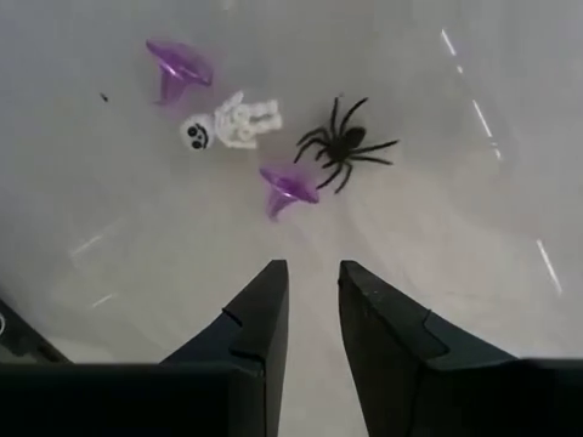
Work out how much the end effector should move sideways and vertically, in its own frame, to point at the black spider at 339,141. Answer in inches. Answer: 0.4 inches to the right / 1.2 inches up.
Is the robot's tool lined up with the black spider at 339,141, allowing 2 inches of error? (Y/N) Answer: Y
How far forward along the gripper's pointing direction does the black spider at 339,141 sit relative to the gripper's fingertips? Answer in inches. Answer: Approx. 1.9 inches.
